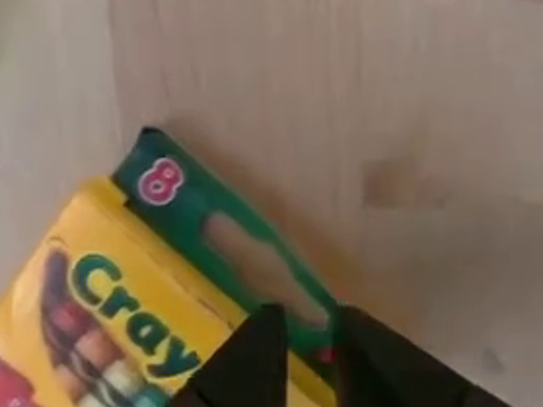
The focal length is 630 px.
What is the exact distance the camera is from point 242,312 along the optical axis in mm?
116

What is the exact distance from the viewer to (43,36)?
123mm

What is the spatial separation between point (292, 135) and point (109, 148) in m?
0.04

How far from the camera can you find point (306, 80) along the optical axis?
0.11 metres

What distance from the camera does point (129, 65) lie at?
12.0 centimetres

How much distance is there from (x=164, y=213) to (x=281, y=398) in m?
0.05

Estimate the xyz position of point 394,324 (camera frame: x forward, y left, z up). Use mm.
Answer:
(118, -23, -23)

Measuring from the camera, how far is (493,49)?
0.349 feet

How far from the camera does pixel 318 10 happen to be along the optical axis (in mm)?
111

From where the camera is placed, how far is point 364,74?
0.365 ft

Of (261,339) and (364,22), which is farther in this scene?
(364,22)

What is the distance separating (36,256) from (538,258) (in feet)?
0.30

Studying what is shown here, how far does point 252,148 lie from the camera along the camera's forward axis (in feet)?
0.39

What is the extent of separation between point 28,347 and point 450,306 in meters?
0.08

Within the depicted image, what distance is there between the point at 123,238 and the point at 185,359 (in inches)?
0.98

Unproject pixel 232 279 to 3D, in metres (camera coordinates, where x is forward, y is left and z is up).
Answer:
(0.120, 0.007, -0.014)

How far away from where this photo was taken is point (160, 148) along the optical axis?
119mm

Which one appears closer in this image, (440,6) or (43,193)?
(440,6)

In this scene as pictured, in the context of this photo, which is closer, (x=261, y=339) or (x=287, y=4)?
(x=261, y=339)

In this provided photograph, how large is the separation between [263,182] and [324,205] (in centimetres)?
1.2

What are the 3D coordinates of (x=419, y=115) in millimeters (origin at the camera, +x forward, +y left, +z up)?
(111, -26, 15)
